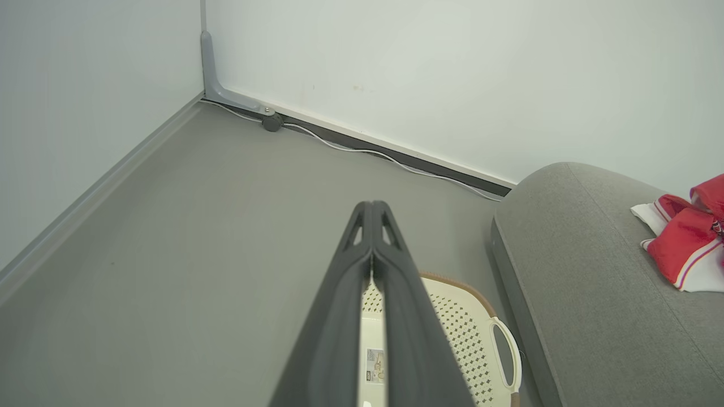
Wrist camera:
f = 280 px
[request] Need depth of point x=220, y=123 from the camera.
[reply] around 798 mm
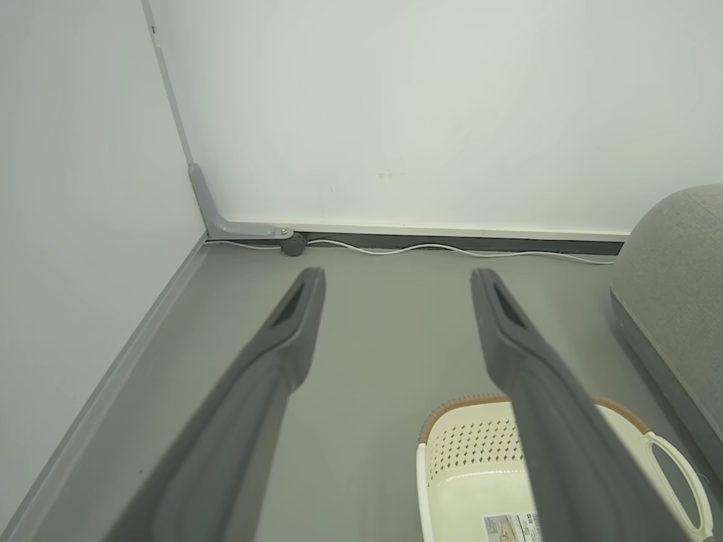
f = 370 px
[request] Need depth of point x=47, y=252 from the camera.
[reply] around 461 mm
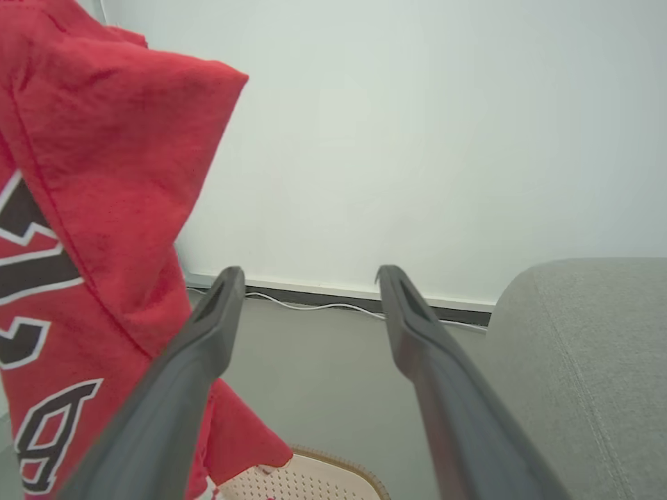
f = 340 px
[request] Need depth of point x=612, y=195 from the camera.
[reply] around 679 mm
